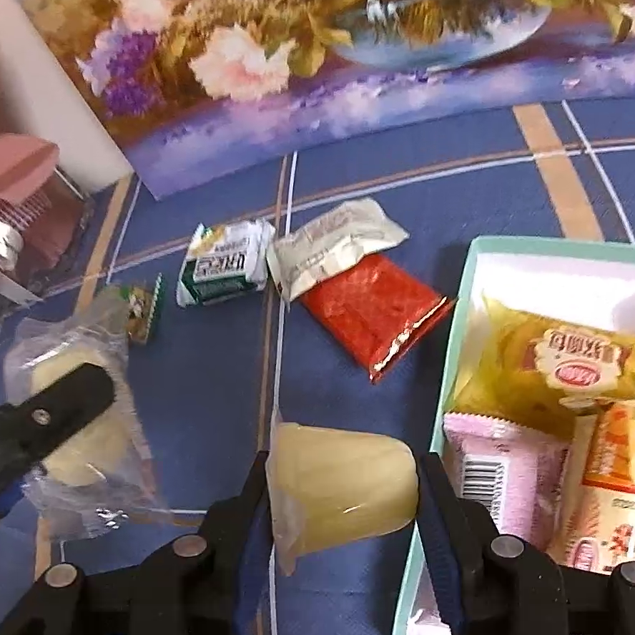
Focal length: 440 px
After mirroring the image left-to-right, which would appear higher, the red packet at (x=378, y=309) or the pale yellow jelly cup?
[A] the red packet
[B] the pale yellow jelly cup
A
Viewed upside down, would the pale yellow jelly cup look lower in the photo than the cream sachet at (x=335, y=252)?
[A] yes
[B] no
B
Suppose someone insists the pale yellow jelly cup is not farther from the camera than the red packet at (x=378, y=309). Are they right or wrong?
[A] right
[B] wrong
A
